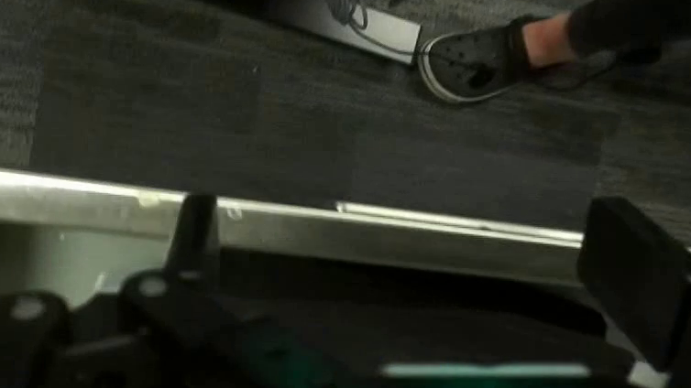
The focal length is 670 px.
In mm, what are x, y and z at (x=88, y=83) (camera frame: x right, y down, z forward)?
(-458, -197, 1161)

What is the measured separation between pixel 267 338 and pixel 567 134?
4.588ft

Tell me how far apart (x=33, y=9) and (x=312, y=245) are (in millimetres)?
1065

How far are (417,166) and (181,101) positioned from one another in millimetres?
466

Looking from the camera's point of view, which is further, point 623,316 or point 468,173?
point 468,173

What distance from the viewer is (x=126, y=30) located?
1181 millimetres

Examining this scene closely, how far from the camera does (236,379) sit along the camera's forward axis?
8.6cm

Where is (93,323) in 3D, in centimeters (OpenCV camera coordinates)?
(-4.2, 2.2, 10.9)

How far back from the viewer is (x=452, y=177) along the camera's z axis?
1338mm

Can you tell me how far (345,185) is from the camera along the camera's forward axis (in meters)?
1.28

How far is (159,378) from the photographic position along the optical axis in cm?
11.2

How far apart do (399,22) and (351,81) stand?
0.15 m

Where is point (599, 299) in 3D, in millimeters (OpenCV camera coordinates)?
(58, 24, 161)

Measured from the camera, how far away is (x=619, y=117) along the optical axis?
1.44m

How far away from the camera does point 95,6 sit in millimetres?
1168

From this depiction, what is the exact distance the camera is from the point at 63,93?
115.0 cm

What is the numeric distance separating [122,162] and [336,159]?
1.300 ft

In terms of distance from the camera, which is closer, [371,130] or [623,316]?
[623,316]

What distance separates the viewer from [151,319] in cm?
10.3

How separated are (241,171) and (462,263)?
959 millimetres
